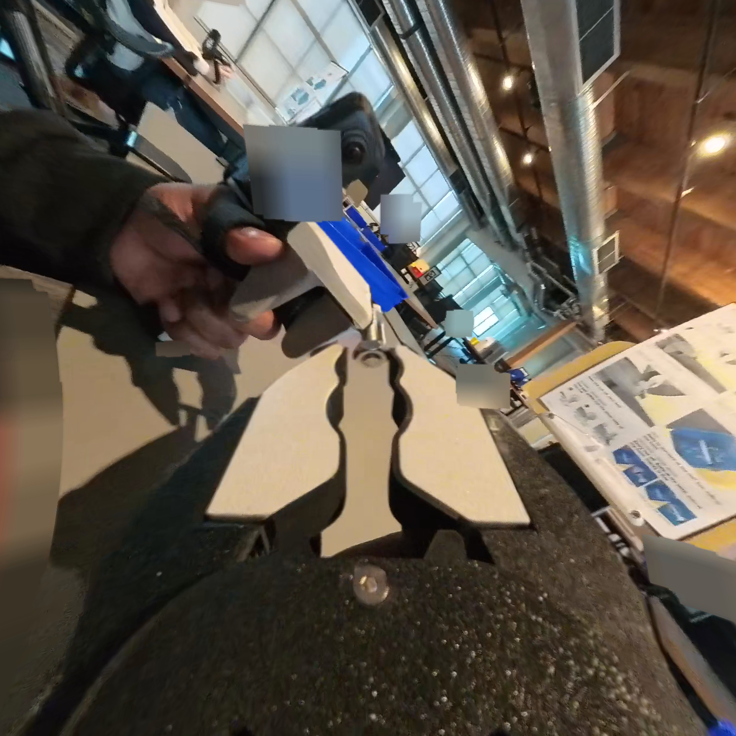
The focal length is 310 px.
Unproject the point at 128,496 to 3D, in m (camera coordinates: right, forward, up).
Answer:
(-0.107, 0.138, -0.058)

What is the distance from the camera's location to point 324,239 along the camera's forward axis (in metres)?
0.139

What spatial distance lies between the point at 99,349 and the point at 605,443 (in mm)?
699

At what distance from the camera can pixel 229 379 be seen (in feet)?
0.768

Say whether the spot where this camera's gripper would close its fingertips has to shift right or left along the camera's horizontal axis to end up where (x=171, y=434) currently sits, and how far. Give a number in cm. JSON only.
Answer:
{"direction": "left", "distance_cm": 10.9}

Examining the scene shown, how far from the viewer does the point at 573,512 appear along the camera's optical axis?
0.207ft

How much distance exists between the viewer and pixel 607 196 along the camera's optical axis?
4133 mm

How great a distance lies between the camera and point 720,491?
0.462 metres

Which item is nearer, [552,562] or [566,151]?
[552,562]

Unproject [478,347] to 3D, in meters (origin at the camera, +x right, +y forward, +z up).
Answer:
(1.690, 4.720, 0.313)

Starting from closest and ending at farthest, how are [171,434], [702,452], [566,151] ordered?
[171,434] → [702,452] → [566,151]

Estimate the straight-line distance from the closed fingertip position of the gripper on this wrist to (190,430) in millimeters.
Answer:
121

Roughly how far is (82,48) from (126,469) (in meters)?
1.120

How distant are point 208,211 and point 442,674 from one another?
190 millimetres

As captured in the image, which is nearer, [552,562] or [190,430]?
[552,562]

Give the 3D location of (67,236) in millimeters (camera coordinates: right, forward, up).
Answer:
(-169, 174, 74)

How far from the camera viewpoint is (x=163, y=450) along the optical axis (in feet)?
0.535

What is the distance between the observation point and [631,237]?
13.859 feet

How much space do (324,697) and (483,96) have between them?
235.17 inches

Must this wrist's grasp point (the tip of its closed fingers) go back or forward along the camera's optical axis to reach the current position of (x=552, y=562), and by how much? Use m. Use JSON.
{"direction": "back", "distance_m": 0.088}

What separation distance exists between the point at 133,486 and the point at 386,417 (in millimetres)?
298

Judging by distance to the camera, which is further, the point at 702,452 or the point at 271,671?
the point at 702,452

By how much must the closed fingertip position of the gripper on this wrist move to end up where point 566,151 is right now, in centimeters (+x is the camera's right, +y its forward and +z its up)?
(193.3, 286.5, 209.7)

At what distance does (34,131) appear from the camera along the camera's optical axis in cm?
16.8

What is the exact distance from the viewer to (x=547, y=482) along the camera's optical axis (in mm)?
69

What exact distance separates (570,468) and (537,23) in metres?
3.214

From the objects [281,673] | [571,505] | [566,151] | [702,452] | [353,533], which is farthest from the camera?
[566,151]
